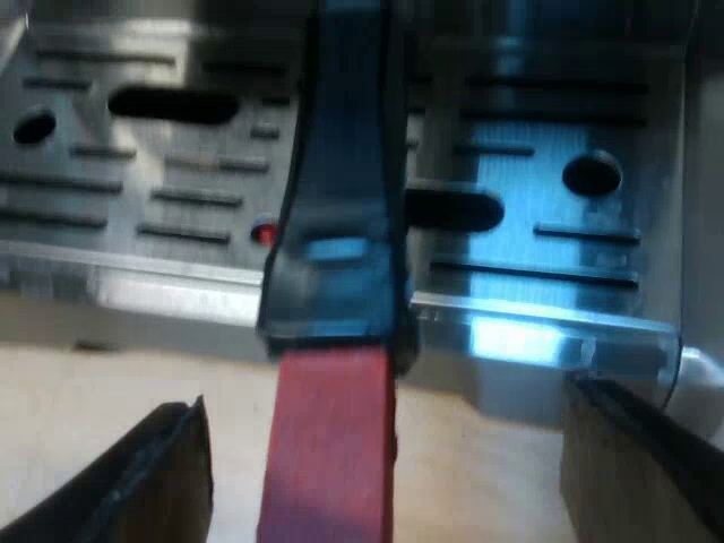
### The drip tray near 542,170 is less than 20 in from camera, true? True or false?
True

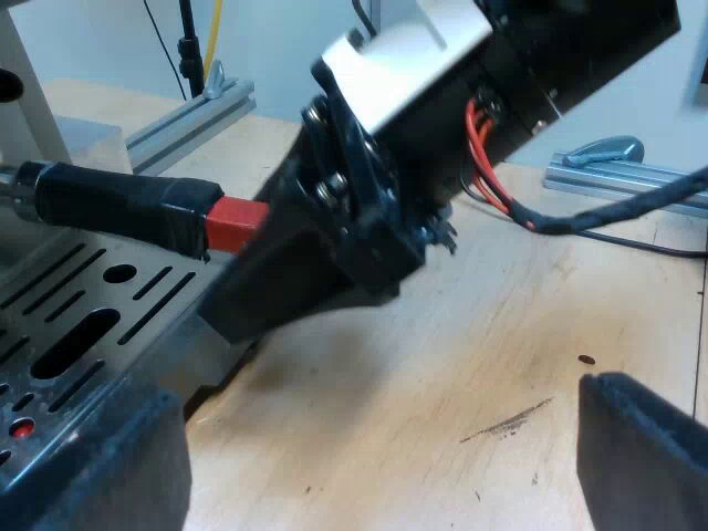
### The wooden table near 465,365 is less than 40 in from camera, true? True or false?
True

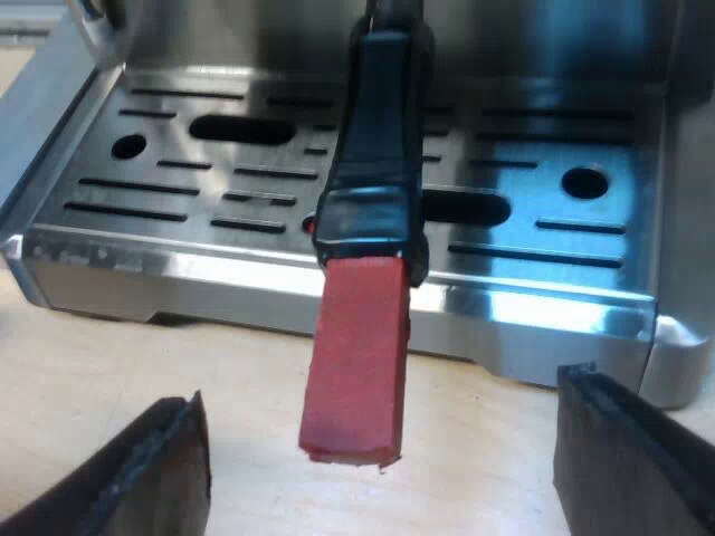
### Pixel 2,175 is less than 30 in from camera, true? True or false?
True

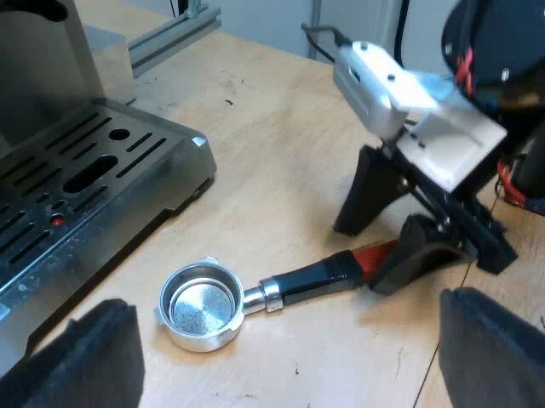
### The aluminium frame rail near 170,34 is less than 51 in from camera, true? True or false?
True

